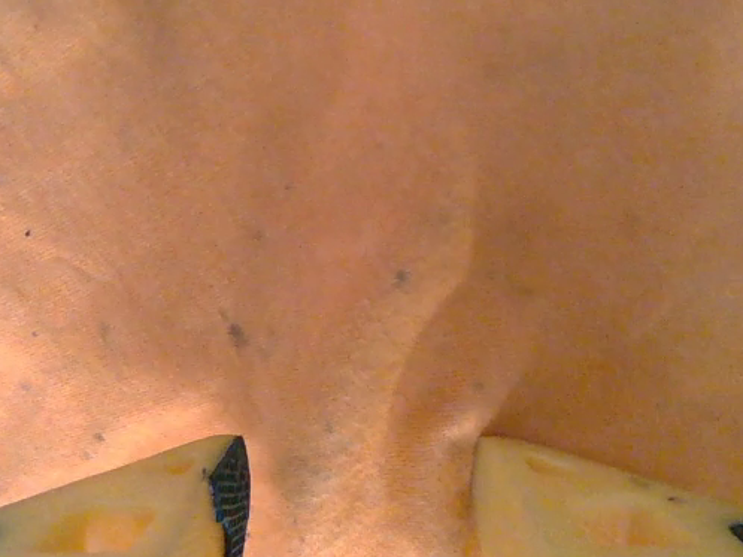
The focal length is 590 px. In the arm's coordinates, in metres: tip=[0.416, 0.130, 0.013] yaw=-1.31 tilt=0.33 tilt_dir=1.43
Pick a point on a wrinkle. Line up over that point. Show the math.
Wrinkle: pixel (433, 326)
Going straight down, the gripper lands at: (367, 451)
Offset right in the image ≈ 0.011 m
Offset up in the image ≈ 0.024 m
Image right, in the arm's axes = (cos(yaw), sin(yaw)) = (cos(-1.31), sin(-1.31)) = (0.258, -0.966)
Image up, in the arm's axes = (-sin(yaw), cos(yaw)) = (0.966, 0.258)
Move = offset right × image right + offset up × image up = 0.011 × (0.258, -0.966) + 0.024 × (0.966, 0.258) = (0.026, -0.004) m
Goal = tip + move = (0.416, 0.130) + (0.026, -0.004) = (0.442, 0.126) m
Distance to move = √(0.026² + (-0.004)²) = 0.026 m
Already lined up (within 0.02 m)? 0.026 ≥ 0.02, so no
